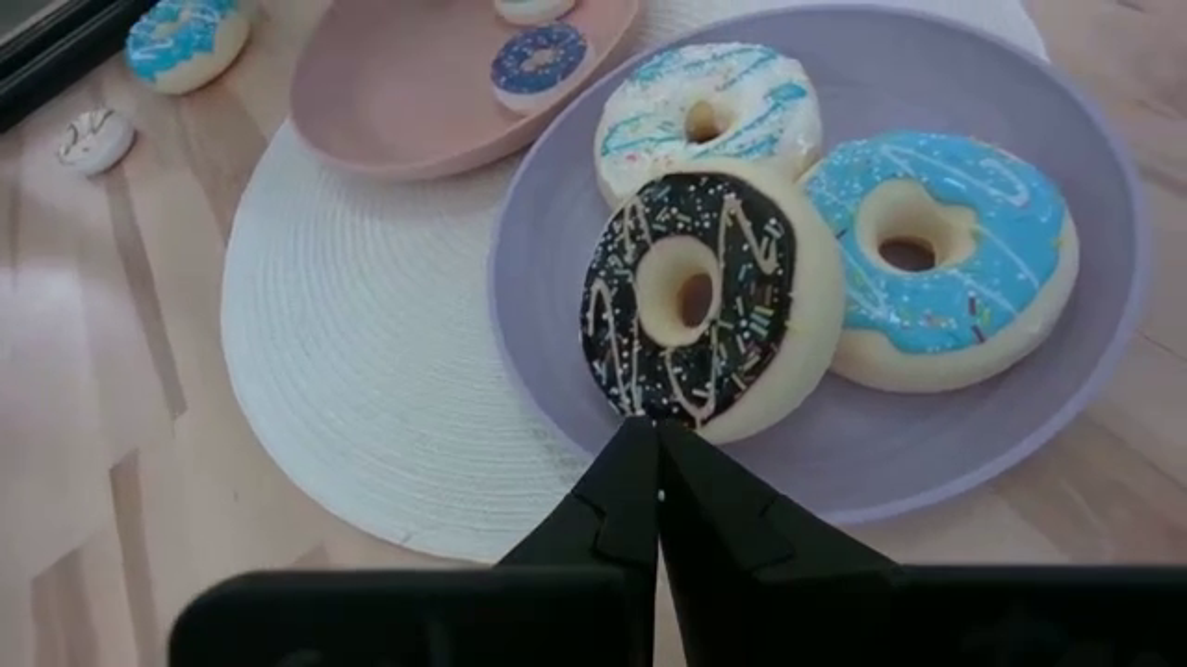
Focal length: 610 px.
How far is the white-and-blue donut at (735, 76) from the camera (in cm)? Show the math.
Actual size ≈ 7.5 cm
Edge pixels: (598, 133), (816, 102)
Size in pixels = √((816 - 598)² + (133 - 102)²) = 220 px
Distance = focal length × actual size / size in pixels = 610 × 7.5 / 220 = 20.8 cm
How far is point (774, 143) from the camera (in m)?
0.194
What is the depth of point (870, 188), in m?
0.176
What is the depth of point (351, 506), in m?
0.216
